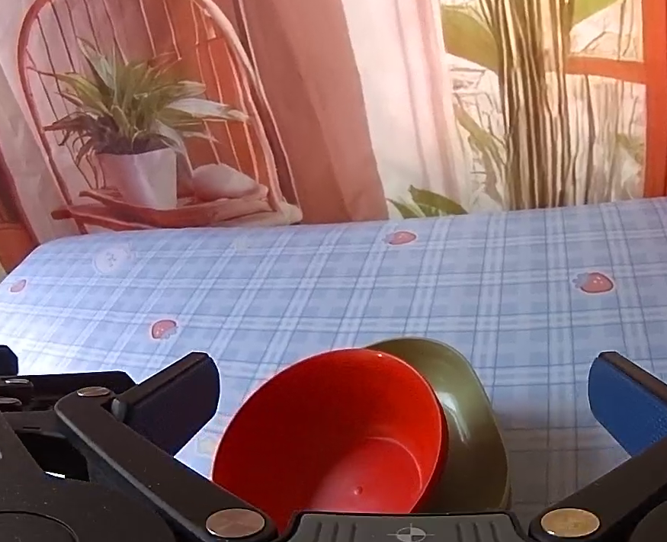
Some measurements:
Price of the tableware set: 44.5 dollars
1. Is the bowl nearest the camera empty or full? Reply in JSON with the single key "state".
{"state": "empty"}
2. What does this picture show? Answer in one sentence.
A red bowl leans against an olive-green dish on a blue checked surface with strawberry designs, between the jaws of a black gripper, with a scene of a potted plant on a chair and curtains behind.
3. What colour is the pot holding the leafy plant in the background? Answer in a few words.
White or pale pinkish
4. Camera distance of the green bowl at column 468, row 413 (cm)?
26.9 cm.
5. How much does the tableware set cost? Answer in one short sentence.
The tableware set costs 44.5 dollars.
